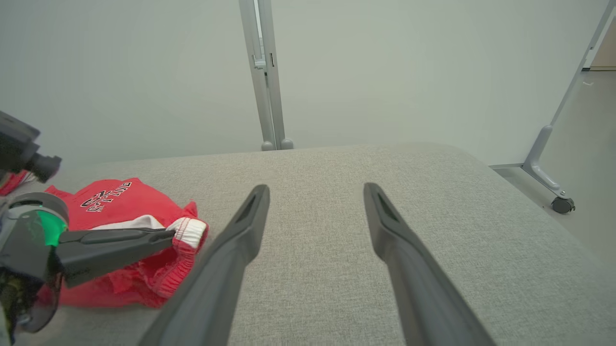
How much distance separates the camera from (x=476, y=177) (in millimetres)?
349

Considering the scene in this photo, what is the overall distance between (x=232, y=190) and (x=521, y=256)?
346 millimetres

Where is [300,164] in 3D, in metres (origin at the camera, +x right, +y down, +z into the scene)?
(-0.012, -0.012, 0.397)

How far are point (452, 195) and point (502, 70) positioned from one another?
1.993 feet

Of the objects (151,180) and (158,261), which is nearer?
(158,261)

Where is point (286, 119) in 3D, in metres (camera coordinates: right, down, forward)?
(-0.063, -0.157, 0.713)

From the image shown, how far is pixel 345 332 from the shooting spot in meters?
0.187

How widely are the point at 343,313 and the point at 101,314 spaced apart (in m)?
0.208

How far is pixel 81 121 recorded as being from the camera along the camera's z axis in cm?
66.5

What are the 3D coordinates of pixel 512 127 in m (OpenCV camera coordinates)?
(0.677, -0.148, 0.759)

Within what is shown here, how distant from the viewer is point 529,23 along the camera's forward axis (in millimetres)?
600

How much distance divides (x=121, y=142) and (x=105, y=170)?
0.373m

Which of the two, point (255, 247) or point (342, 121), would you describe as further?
point (342, 121)

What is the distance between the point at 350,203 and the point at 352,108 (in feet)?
1.530

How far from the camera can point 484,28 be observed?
1.986 feet

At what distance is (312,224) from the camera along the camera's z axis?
0.279 metres

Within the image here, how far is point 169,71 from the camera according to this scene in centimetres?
61.7

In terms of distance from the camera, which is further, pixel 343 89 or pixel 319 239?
pixel 343 89

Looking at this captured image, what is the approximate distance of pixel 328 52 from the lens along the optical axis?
62.3 cm

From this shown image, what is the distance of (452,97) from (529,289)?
642 millimetres

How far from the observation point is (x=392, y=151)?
426mm

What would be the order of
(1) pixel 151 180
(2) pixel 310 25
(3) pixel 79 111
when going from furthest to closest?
(3) pixel 79 111
(2) pixel 310 25
(1) pixel 151 180

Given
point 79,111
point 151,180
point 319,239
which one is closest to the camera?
point 319,239
